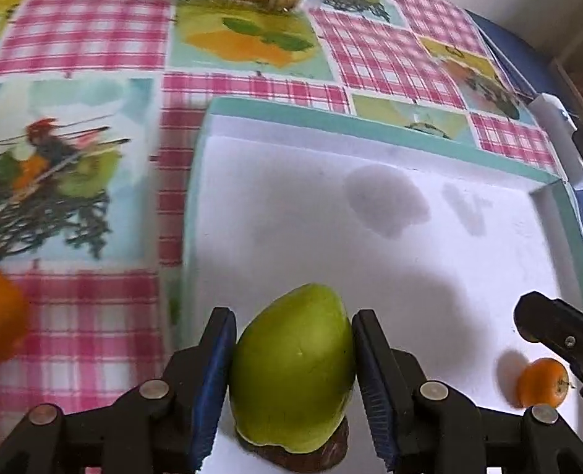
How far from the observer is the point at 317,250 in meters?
0.194

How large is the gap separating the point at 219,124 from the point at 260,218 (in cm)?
5.6

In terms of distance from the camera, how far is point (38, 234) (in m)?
0.154

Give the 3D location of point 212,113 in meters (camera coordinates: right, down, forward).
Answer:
(-0.041, -0.063, 0.186)

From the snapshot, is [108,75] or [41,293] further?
[108,75]

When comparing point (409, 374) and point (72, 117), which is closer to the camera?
point (409, 374)

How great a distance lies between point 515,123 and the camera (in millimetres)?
313

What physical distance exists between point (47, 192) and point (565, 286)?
0.363 m

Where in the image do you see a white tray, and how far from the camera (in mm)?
[406,277], 205 mm

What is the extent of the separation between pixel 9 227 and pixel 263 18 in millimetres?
235

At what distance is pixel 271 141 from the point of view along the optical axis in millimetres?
210

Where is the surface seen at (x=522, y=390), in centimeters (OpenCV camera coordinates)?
(14.1, 9.6, 18.8)

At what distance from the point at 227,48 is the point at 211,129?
7.9cm

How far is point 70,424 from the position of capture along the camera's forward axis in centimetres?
6.3

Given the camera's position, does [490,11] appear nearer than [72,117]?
No

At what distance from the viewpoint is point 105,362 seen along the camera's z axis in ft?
0.471

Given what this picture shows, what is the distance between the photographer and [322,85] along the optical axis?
0.242m

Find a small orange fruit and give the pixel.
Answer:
(541, 382)

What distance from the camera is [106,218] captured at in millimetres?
169

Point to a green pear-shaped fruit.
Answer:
(292, 376)
